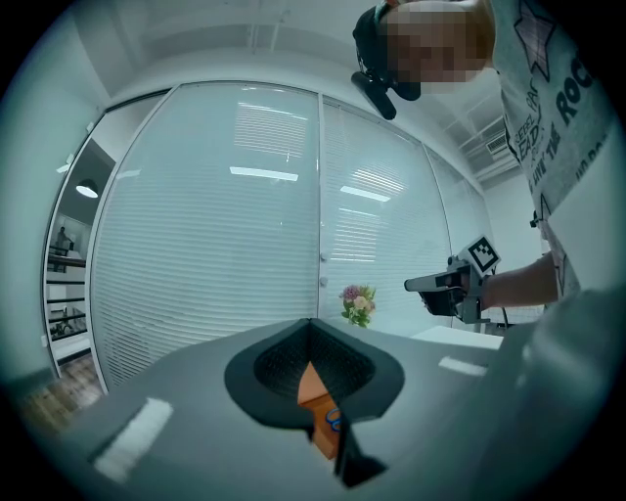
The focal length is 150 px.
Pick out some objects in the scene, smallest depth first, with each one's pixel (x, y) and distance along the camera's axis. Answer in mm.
1. flower bouquet: [359, 305], 438 mm
2. white window blind: [383, 216], 759 mm

